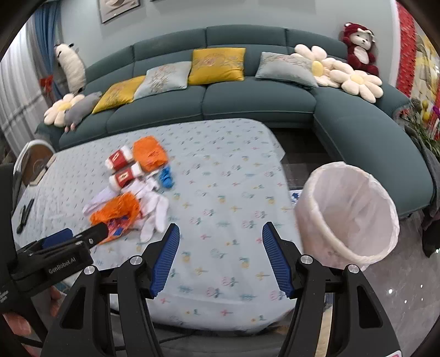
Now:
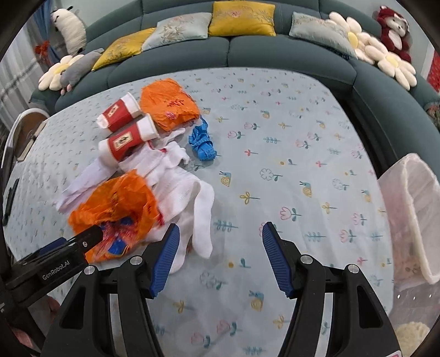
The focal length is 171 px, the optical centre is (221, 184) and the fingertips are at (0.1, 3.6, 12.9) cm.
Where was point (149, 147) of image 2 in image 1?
[138, 180]
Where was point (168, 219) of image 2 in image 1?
[145, 215]
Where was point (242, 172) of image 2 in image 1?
[186, 193]
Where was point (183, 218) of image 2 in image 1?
[151, 215]
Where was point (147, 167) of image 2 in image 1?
[136, 190]
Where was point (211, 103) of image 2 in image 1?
[176, 152]
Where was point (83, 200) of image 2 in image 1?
[99, 208]
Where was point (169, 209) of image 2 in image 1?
[146, 211]
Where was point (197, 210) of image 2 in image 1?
[158, 211]
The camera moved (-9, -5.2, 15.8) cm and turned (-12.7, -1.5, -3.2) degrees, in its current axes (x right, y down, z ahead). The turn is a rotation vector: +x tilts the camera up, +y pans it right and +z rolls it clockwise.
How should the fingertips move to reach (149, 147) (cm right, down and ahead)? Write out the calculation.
In image 1: (138, 180)
Lens distortion: too large to triangulate
Estimated depth: about 19.4 cm
Right of the camera: about -8.9 cm
Down from the camera: about -4.6 cm
From the fingertips = (right, down, depth) - fingertips = (-8.9, -4.6, 19.4) - (0.1, 3.6, 12.9) = (-9.0, -8.2, 6.5) cm
Would the fingertips close on that exact spot? no
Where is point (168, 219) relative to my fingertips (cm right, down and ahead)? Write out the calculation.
In image 1: (145, 215)
Lens distortion: small
Corrected for the turn = (145, 215) rotated by (12.7, 1.5, 3.2) degrees = (151, 173)
Parallax in y = 173 - 219 = -46 px
Pixels from centre = 173 - 184 = -11 px
Depth = (focal length * move down - pixels from centre * move ahead) / parallax = (171 * (-5.2) - (-11) * 15.8) / (-46) = (-889.2 - (-173.8)) / (-46) = -715.4 / (-46) = 15.6 cm
Right of the camera: about -5.0 cm
Down from the camera: about 3.3 cm
From the fingertips = (right, down, depth) - fingertips = (-5.0, 3.3, 15.6) - (0.1, 3.6, 12.9) = (-5.1, -0.3, 2.7) cm
Would the fingertips close on that exact spot? no
